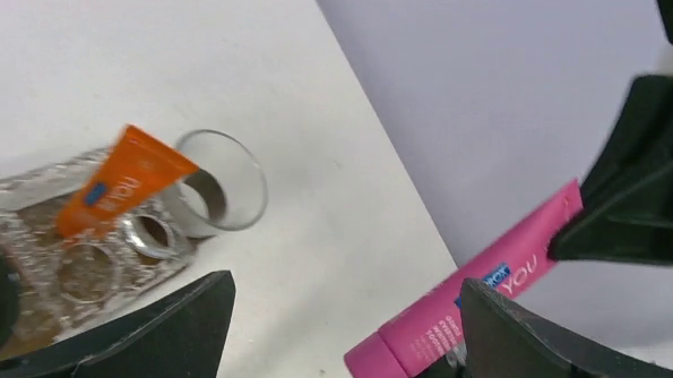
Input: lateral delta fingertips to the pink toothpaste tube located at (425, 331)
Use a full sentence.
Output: Laterally, the pink toothpaste tube located at (425, 331) lies away from the gripper tips by 1.4 inches to the right.
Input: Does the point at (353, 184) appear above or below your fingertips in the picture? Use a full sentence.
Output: In the picture, the point at (353, 184) is above the fingertips.
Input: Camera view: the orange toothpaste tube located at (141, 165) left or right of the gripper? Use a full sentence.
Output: Relative to the gripper, the orange toothpaste tube located at (141, 165) is on the left.
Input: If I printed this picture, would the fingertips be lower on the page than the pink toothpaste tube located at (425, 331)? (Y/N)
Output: N.
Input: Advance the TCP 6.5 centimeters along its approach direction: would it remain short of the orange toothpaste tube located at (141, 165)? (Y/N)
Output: Y
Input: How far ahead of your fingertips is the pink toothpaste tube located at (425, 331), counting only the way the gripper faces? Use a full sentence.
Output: Ignoring sideways offset, the pink toothpaste tube located at (425, 331) is ahead of the fingertips along the gripper's axis by 0.7 inches.
